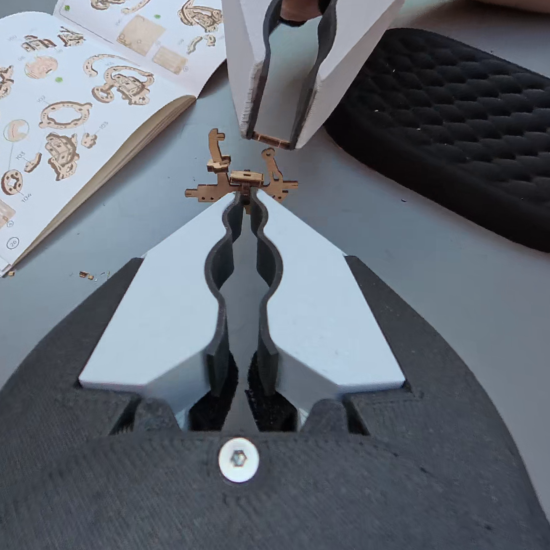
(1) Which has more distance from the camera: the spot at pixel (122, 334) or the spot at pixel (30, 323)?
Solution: The spot at pixel (30, 323), it's more distant.
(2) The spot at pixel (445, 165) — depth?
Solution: Its depth is about 0.189 metres.
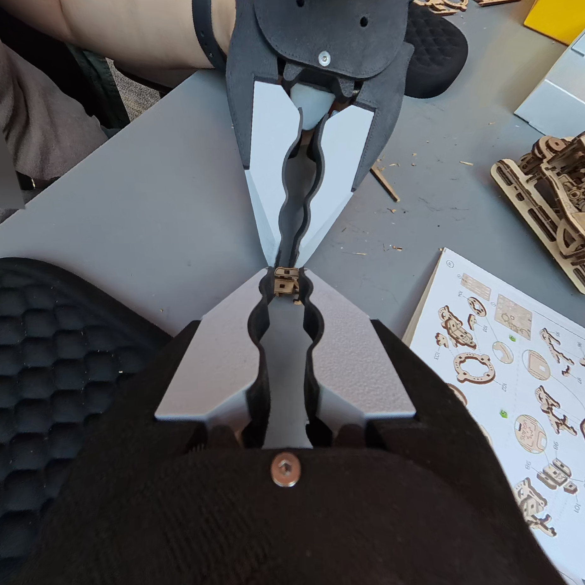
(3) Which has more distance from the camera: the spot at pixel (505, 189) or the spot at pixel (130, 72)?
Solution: The spot at pixel (130, 72), it's more distant.
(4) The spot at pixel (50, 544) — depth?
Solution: Its depth is about 0.044 metres.
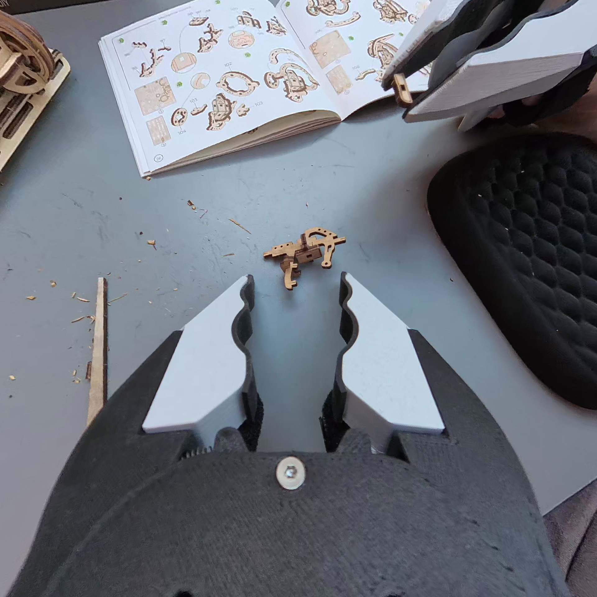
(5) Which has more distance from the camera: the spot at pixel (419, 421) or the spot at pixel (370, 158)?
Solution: The spot at pixel (370, 158), it's more distant.
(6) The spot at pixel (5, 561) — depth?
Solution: Its depth is about 0.112 metres.
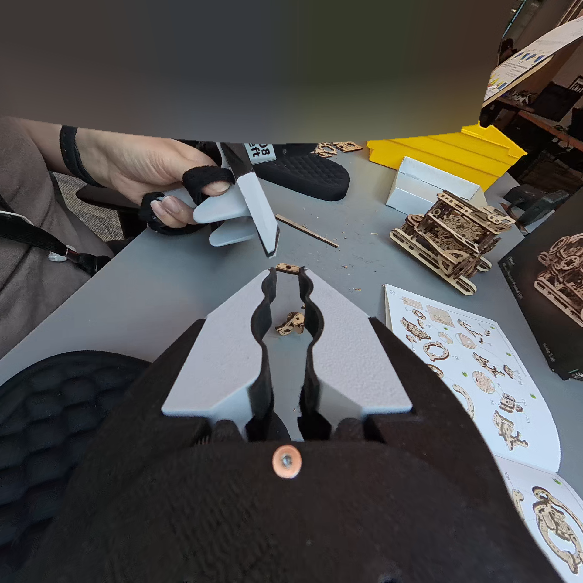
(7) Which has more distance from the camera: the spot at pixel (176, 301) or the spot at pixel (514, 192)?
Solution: The spot at pixel (514, 192), it's more distant.
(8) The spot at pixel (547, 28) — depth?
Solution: Its depth is about 4.435 metres.
